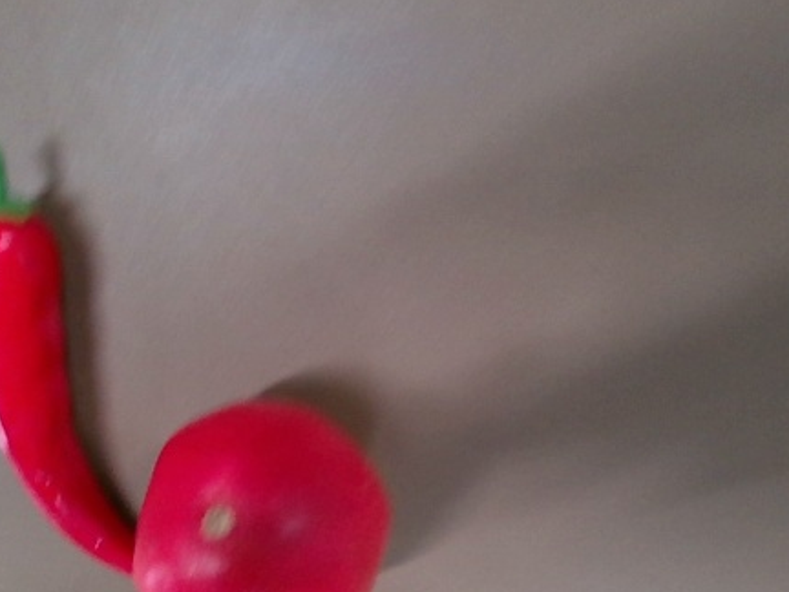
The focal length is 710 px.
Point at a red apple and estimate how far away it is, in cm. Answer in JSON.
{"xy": [267, 508], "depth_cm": 18.7}
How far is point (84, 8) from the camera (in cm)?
20.7
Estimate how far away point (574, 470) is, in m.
0.24
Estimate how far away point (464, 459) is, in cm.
24.3
